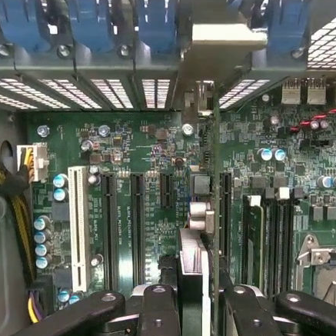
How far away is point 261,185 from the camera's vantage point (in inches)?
8.42

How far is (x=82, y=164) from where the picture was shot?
21.5 cm

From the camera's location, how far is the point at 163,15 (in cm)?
9.0

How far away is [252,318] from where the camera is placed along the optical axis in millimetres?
86

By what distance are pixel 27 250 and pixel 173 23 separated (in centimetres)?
18.1

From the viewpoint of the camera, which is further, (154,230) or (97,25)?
(154,230)

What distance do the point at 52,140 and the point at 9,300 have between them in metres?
0.11

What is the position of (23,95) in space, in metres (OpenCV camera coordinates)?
(-0.071, -0.036, 0.152)

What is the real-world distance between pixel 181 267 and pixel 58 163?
13.1 cm

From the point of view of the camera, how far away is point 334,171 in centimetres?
22.2

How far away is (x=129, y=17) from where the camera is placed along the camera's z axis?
95mm

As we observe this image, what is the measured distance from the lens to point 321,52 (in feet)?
0.49

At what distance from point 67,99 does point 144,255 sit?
0.393ft

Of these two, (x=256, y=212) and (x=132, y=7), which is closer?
(x=132, y=7)

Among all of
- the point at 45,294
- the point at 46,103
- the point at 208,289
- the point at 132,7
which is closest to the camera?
the point at 132,7

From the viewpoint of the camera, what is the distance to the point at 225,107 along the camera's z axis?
0.20 m

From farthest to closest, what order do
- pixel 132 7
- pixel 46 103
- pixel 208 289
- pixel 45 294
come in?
pixel 45 294 → pixel 46 103 → pixel 208 289 → pixel 132 7

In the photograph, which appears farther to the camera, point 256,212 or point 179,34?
point 256,212

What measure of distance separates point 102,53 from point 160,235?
14.5 centimetres

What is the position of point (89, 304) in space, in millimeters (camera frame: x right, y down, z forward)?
(-25, 44, 96)

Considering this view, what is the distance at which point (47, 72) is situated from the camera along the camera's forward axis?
110 millimetres

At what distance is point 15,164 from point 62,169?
0.03 metres

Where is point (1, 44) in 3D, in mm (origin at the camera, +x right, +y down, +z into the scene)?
(-55, -41, 102)
